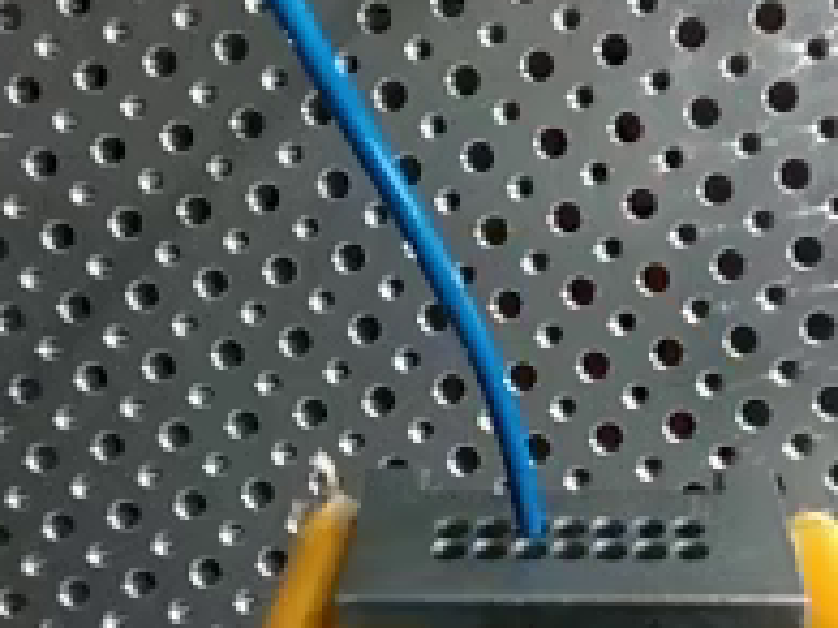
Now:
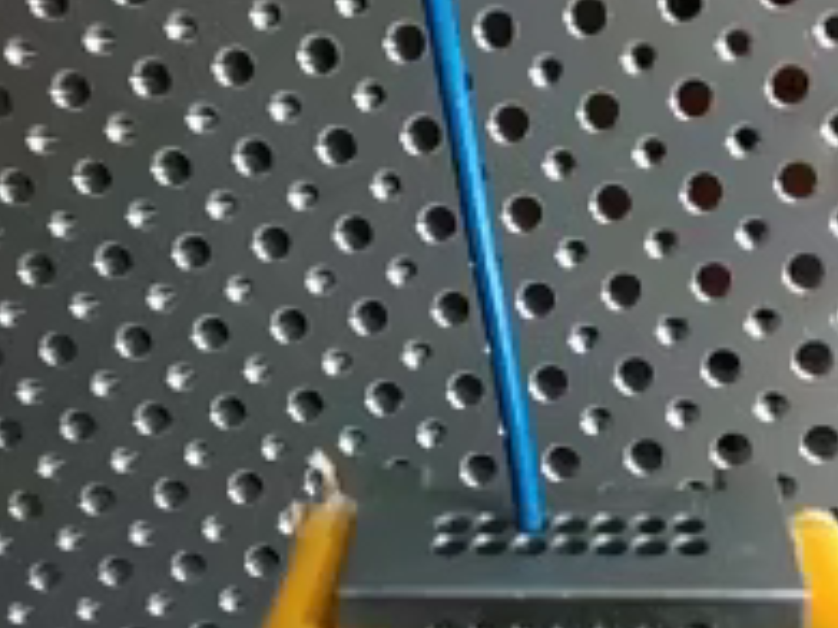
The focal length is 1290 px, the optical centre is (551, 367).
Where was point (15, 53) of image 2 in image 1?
[79, 487]
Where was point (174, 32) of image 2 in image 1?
[210, 468]
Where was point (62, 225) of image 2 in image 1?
[112, 621]
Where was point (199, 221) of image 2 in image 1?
[227, 615]
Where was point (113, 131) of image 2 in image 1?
[158, 545]
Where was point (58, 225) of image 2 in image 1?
[108, 621]
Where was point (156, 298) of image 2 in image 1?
out of view
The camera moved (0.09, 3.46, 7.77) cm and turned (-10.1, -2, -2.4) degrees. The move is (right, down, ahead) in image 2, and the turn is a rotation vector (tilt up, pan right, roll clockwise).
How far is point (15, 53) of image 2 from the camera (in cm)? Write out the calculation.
Match in image 1: (79, 487)
Lens distortion: small
With the camera's turn undone = (79, 487) rotated by (10.1, 2, 2.4) degrees = (129, 240)
Shift in y = 240 - 53 = 187 px
Pixels from centre = 240 - 367 = -127 px
Depth = (focal length * move down - pixels from centre * move ahead) / shift = (1290 * 3.46 - (-127) * 7.77) / 187 = (4463.4 - (-986.79)) / 187 = 5450.19 / 187 = 29.1 cm
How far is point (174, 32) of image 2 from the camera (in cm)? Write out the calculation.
Match in image 1: (210, 468)
Lens distortion: small
With the camera's turn undone = (210, 468) rotated by (10.1, 2, 2.4) degrees = (258, 227)
Shift in y = 227 - 32 = 195 px
Pixels from centre = 227 - 367 = -140 px
Depth = (focal length * move down - pixels from centre * move ahead) / shift = (1290 * 3.46 - (-140) * 7.77) / 195 = (4463.4 - (-1087.8)) / 195 = 5551.2 / 195 = 28.5 cm
